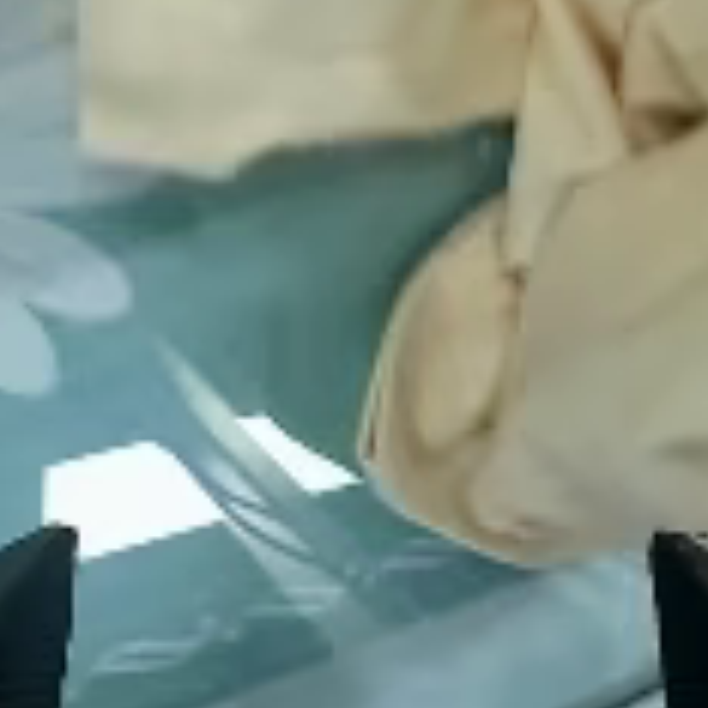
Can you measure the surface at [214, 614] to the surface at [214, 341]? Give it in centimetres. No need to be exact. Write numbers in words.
Six centimetres
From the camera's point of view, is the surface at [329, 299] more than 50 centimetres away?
No
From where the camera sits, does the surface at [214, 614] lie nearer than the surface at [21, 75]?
No
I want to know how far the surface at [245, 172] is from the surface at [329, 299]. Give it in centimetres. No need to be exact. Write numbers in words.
Three centimetres
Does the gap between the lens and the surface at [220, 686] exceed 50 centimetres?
No
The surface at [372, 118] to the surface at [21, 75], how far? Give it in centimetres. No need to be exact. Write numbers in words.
Seven centimetres
